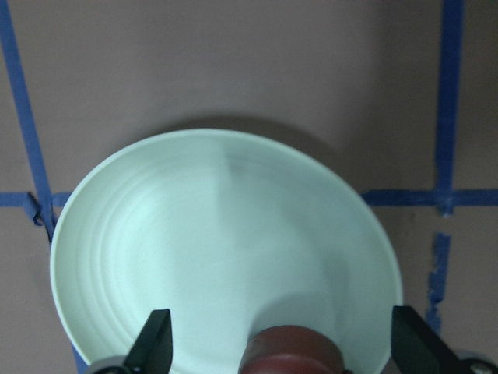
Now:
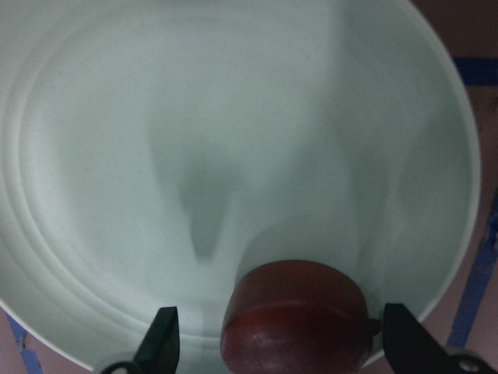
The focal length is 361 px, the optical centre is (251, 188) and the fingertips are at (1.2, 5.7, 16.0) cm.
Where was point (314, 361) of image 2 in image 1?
out of view
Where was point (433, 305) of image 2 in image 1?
[381, 368]
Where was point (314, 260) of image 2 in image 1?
[304, 325]
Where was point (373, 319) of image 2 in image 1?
[347, 370]
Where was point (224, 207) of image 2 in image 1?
[238, 286]
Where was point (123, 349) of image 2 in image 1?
out of view
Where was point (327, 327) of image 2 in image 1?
out of view
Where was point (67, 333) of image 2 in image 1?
out of view
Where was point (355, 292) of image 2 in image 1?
[334, 350]
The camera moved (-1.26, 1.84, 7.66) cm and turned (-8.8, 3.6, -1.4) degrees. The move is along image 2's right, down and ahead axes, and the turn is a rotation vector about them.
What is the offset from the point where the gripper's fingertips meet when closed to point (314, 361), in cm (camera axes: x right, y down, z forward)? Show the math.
Same point in image 1: out of view, so can't triangulate
Depth ≈ 14.6 cm
Right of the camera = (x - centre x) × depth / focal length = (314 - 251) × 14.6 / 361 = 2.5 cm
Down from the camera = (y - centre y) × depth / focal length = (361 - 188) × 14.6 / 361 = 7.0 cm
Offset = (right, down, depth) - fingertips = (2.5, 7.0, 14.6) - (1.2, 5.7, 16.0) = (1.3, 1.3, -1.4) cm
Between the fingers? maybe
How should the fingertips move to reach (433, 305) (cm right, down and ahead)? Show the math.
Same point in image 1: (381, 368)
Lens distortion: small
Without the rotation = (381, 368) rotated by (8.8, -3.6, 1.4) degrees = (346, 303)
Parallax in x = 346 - 433 = -87 px
Pixels from centre = 346 - 251 = 95 px
Depth = (focal length × move right - pixels from centre × move ahead) / parallax = (361 × (-1.26) - 95 × 7.66) / (-87) = (-454.86 - 727.7) / (-87) = -1182.56 / (-87) = 13.6 cm
Right of the camera = (x - centre x) × depth / focal length = (433 - 251) × 13.6 / 361 = 6.9 cm
Down from the camera = (y - centre y) × depth / focal length = (305 - 188) × 13.6 / 361 = 4.4 cm
Offset = (right, down, depth) - fingertips = (6.9, 4.4, 13.6) - (1.2, 5.7, 16.0) = (5.7, -1.3, -2.4) cm
Between the fingers? no
